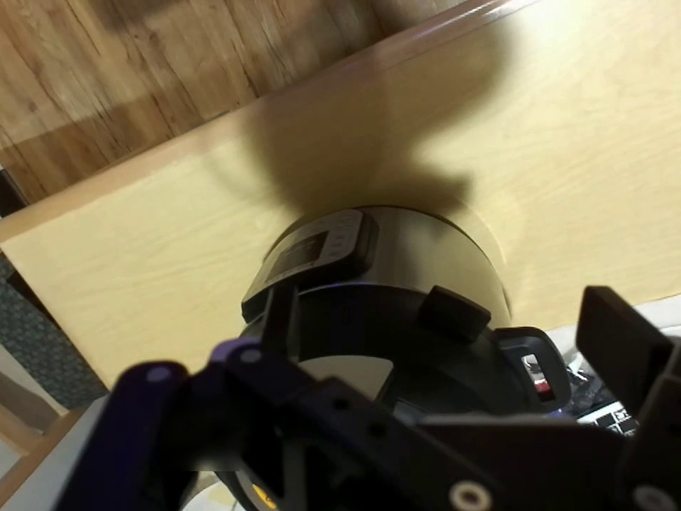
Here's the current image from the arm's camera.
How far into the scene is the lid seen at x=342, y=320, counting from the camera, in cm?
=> 37.5cm.
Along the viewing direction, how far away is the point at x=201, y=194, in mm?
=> 617mm.
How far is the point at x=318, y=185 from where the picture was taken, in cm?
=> 59.2cm.
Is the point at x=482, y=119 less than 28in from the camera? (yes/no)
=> Yes.
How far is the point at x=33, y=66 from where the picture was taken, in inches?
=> 53.9in.
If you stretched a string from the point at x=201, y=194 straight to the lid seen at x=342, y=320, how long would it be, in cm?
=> 31.6cm.
